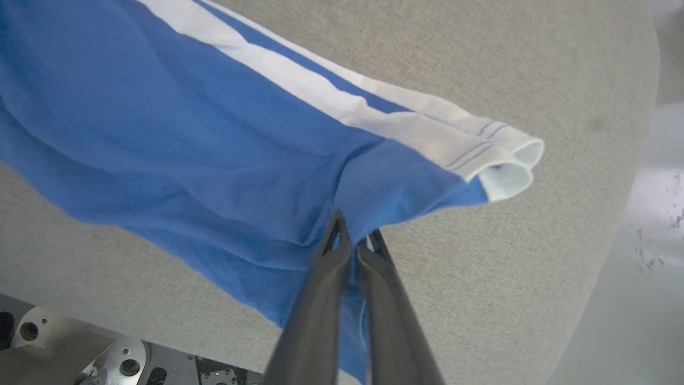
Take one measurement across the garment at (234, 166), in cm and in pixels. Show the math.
Physical span ≈ 15.0 cm
Endpoints: (193, 268), (286, 41)
Apparent span = sqrt((286 - 193)^2 + (268 - 41)^2) = 245 px
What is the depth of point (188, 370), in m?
0.185
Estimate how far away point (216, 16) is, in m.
0.149
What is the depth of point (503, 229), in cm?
21.4
